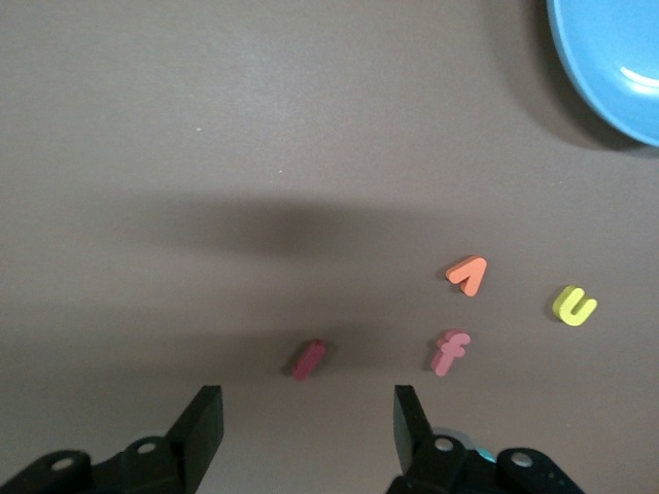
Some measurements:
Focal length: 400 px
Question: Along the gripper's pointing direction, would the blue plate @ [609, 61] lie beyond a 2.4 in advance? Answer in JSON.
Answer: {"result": true}

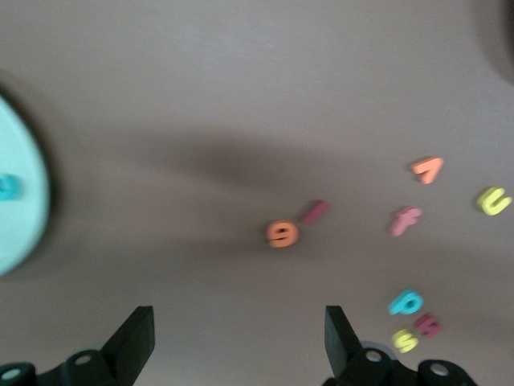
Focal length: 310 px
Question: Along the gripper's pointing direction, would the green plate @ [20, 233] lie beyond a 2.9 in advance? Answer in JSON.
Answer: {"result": true}

